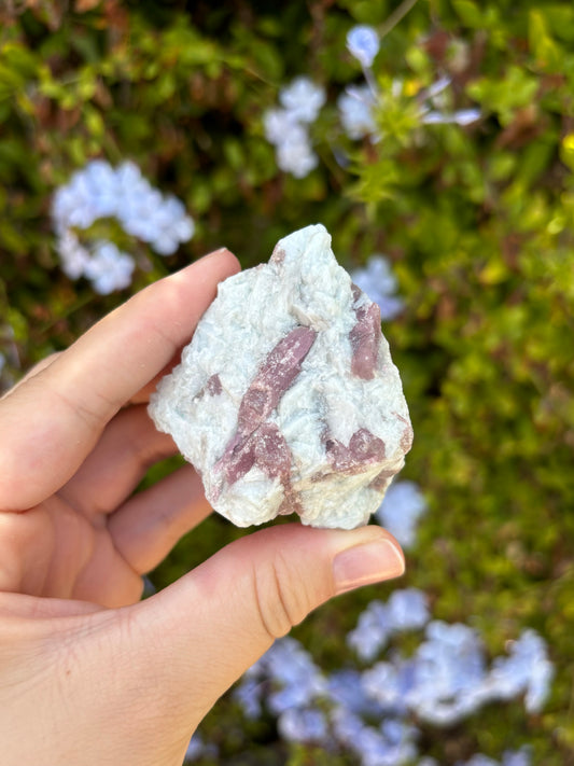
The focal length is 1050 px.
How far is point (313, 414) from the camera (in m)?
0.231
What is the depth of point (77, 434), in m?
0.253
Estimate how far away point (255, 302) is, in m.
0.239
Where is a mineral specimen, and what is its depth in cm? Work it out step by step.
Location: (290, 393)
Edges: (283, 240), (303, 523)
Apparent size = √((303 - 283)² + (523 - 240)²) = 284 px
Actual size ≈ 6.3 cm
Distance = focal length × actual size / apparent size = 1050 × 6.3 / 284 = 23.3 cm
